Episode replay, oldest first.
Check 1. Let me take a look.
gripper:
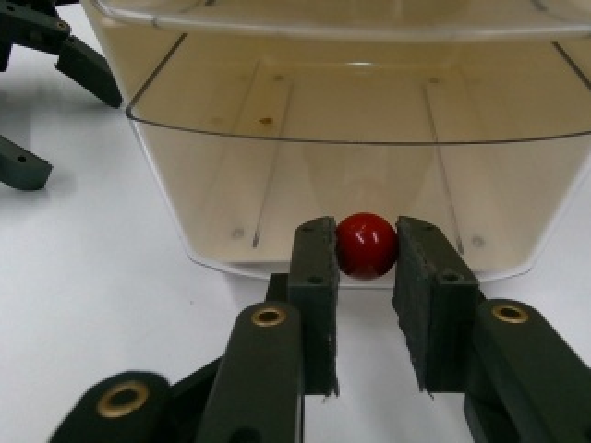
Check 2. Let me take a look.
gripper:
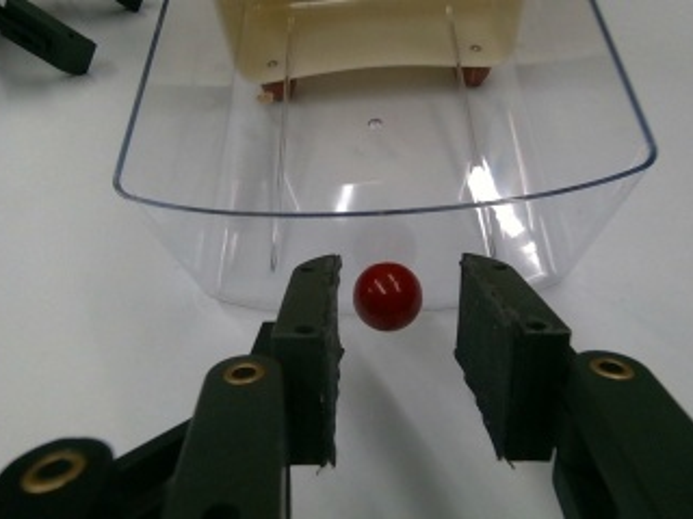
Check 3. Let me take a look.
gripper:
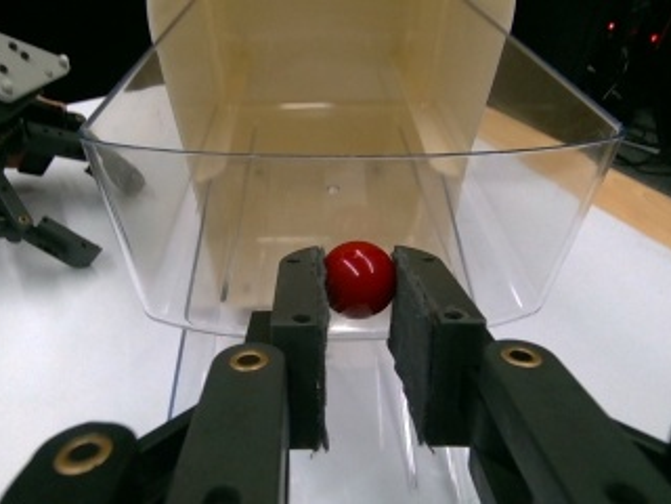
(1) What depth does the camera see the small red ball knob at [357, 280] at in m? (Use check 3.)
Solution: 0.096
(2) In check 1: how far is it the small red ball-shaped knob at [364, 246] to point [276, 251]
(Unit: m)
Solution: 0.063
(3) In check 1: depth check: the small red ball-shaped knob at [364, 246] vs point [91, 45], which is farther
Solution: point [91, 45]
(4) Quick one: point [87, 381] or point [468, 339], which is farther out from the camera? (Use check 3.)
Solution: point [87, 381]
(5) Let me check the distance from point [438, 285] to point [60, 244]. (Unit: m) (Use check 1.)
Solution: 0.175
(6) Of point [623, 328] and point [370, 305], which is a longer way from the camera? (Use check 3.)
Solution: point [623, 328]
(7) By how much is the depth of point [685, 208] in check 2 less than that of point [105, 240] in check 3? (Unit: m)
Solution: 0.153
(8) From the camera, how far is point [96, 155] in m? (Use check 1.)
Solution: 0.231
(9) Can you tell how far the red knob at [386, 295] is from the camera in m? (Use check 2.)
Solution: 0.107
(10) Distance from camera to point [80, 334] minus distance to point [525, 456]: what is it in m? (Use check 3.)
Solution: 0.204
